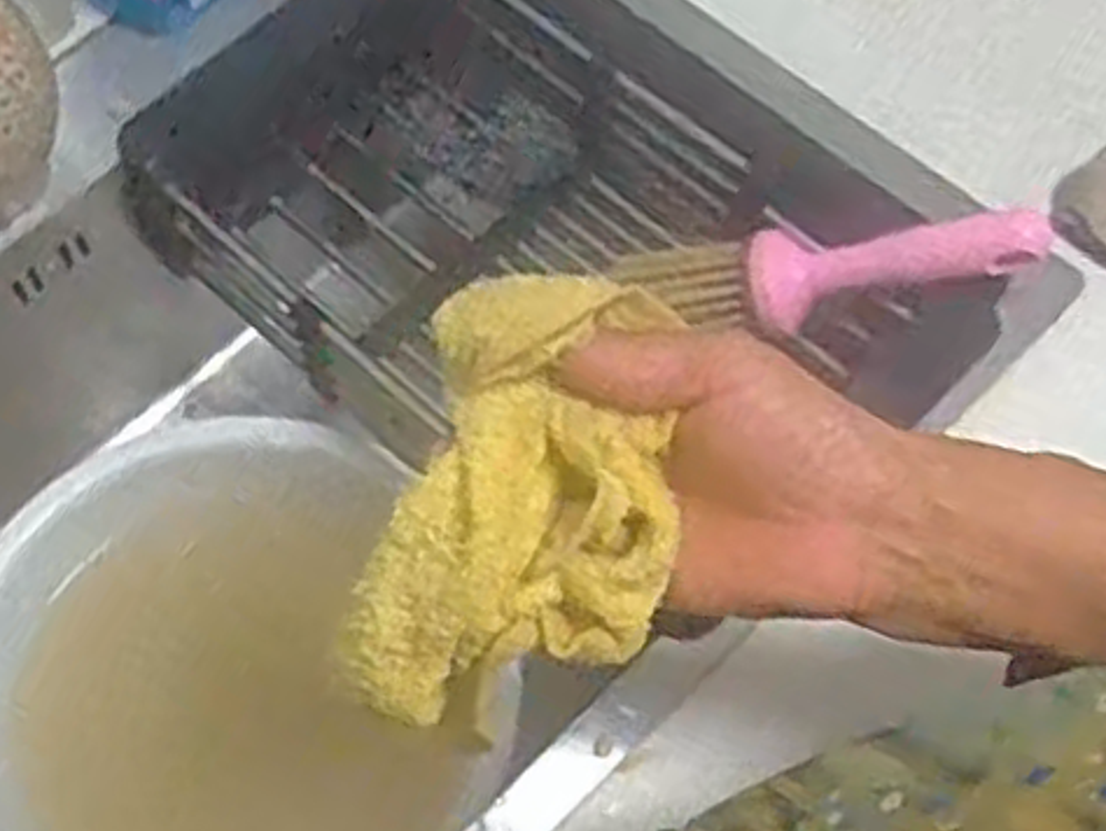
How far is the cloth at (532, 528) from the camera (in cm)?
39.7
